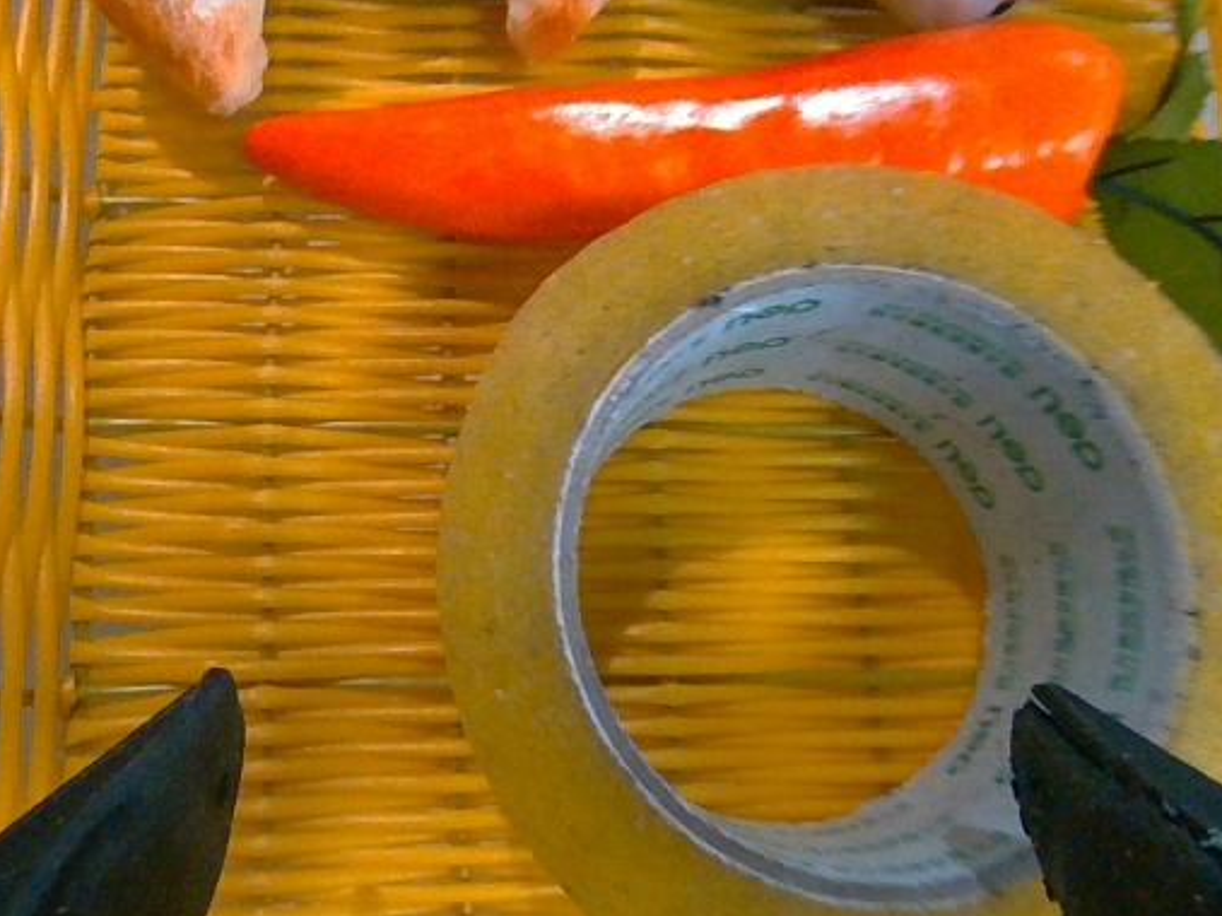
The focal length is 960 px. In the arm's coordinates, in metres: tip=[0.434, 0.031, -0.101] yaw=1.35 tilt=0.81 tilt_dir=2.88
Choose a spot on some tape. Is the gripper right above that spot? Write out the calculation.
Tape: at (1093, 437)
Going straight down, the gripper lands at: (600, 718)
Offset right in the picture ≈ 0.066 m
Offset up in the picture ≈ 0.038 m
Picture right, in the arm's axes = (cos(yaw), sin(yaw)) = (cos(1.35), sin(1.35)) = (0.219, 0.976)
Picture up, in the arm's axes = (-sin(yaw), cos(yaw)) = (-0.976, 0.219)
Move = offset right × picture right + offset up × picture up = 0.066 × (0.219, 0.976) + 0.038 × (-0.976, 0.219) = (-0.023, 0.073) m
Target = tip + move = (0.434, 0.031) + (-0.023, 0.073) = (0.411, 0.104) m
Length of the move = √((-0.023)² + 0.073²) = 0.077 m
Lined up (within 0.02 m)? 0.077 ≥ 0.02, so no
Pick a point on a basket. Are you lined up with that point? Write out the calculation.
Basket: at (112, 410)
Going straight down, the gripper lands at: (600, 718)
Offset right in the picture ≈ -0.080 m
Offset up in the picture ≈ 0.054 m
Picture right, in the arm's axes = (cos(yaw), sin(yaw)) = (cos(1.35), sin(1.35)) = (0.219, 0.976)
Picture up, in the arm's axes = (-sin(yaw), cos(yaw)) = (-0.976, 0.219)
Move = offset right × picture right + offset up × picture up = -0.080 × (0.219, 0.976) + 0.054 × (-0.976, 0.219) = (-0.070, -0.066) m
Target = tip + move = (0.434, 0.031) + (-0.070, -0.066) = (0.364, -0.035) m
Length of the move = √((-0.070)² + (-0.066)²) = 0.096 m
Lined up (within 0.02 m)? 0.096 ≥ 0.02, so no
